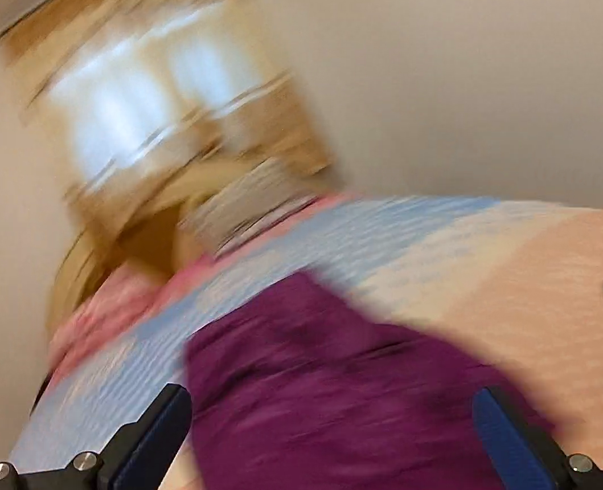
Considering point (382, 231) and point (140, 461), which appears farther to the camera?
point (382, 231)

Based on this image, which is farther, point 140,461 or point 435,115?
point 435,115

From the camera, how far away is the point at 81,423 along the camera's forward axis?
25.06 inches

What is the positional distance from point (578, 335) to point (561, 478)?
11.07 inches

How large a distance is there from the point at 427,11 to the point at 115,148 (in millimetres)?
1638

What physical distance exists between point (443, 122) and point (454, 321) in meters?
1.464

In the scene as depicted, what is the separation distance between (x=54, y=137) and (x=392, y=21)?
184.6 centimetres

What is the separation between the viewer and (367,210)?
1.095 metres

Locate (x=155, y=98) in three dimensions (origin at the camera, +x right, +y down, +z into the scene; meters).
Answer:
(-0.785, -0.794, 1.661)

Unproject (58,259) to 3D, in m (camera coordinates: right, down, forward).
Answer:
(-1.363, 0.036, 1.639)

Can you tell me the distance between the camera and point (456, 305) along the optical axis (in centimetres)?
40.8

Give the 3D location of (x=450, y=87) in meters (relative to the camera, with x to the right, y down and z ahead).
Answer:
(0.663, -0.750, 1.418)

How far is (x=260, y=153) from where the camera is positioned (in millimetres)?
1908

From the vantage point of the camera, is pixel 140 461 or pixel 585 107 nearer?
pixel 140 461

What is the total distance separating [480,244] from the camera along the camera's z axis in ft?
1.713

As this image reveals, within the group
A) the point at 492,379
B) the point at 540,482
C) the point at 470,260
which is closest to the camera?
the point at 540,482

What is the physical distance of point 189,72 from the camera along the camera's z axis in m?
1.723

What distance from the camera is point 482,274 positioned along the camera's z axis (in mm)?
441

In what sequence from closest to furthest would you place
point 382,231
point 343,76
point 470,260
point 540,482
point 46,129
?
1. point 540,482
2. point 470,260
3. point 382,231
4. point 46,129
5. point 343,76

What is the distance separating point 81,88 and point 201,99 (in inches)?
28.26

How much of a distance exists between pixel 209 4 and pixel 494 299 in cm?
215.0

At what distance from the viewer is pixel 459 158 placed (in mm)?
1589

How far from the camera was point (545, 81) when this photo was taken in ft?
3.226
